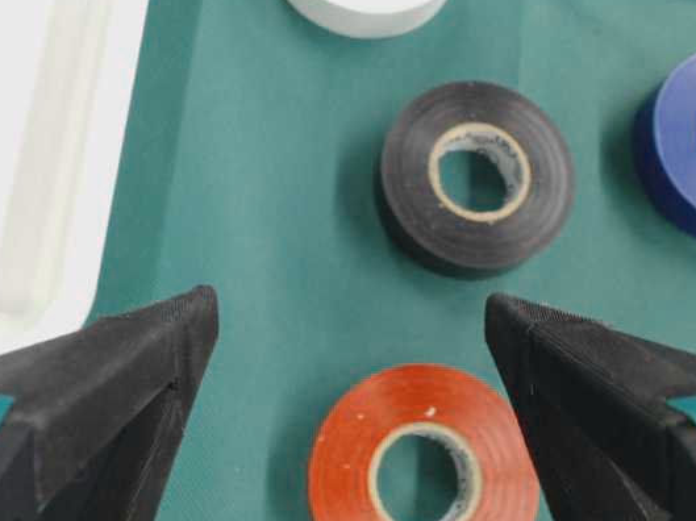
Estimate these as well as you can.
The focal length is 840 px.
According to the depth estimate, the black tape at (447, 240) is 11.2 inches from the camera.
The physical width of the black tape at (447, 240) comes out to 2.7 inches.
